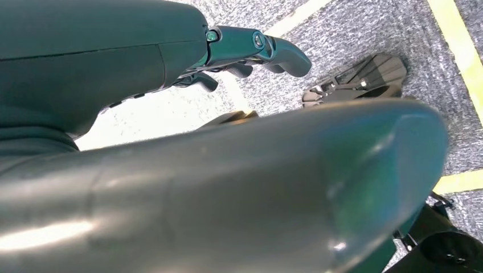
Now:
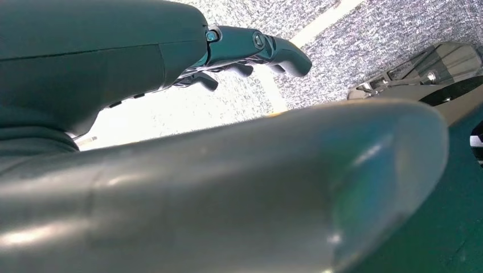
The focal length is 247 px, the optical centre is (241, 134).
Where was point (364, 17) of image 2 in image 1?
[315, 27]
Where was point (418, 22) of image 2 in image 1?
[359, 34]
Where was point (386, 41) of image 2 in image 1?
[334, 49]
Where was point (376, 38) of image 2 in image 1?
[326, 46]
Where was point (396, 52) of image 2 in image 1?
[342, 59]
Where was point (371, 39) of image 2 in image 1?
[321, 47]
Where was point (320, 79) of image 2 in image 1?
[278, 81]
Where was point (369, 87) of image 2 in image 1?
[320, 90]
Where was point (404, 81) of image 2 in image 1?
[349, 85]
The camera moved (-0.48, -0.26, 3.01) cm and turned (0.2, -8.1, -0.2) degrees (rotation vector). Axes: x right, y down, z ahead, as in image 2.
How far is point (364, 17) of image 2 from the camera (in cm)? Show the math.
Same point in image 1: (315, 27)
Lens distortion: small
Corrected for the turn = (315, 27) rotated by (-0.2, 8.1, 0.2) degrees = (355, 22)
Parallax in x = 355 - 364 = -9 px, too small to triangulate
Depth by eye ≈ 49.0 cm
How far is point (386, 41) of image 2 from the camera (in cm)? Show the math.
Same point in image 1: (334, 49)
Lens distortion: small
Corrected for the turn = (334, 49) rotated by (-0.2, 8.1, 0.2) degrees = (377, 45)
Parallax in x = 377 - 386 = -9 px, too small to triangulate
Depth by eye ≈ 48.3 cm
